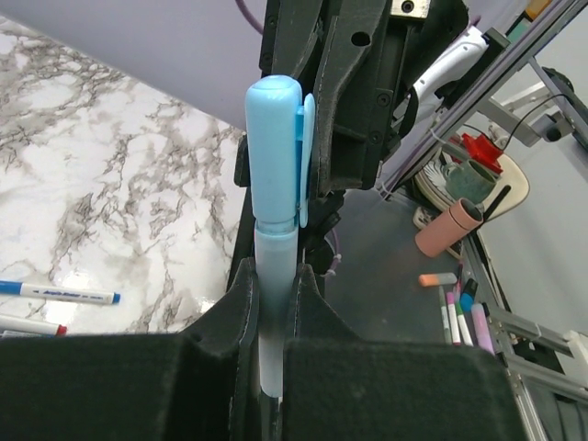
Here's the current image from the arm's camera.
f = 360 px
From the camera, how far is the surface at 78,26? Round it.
65 cm
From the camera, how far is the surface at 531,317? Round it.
218 cm
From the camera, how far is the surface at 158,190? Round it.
54 cm
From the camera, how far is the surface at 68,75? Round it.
59 cm
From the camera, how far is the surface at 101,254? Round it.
43 cm
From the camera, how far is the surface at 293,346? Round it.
3 cm
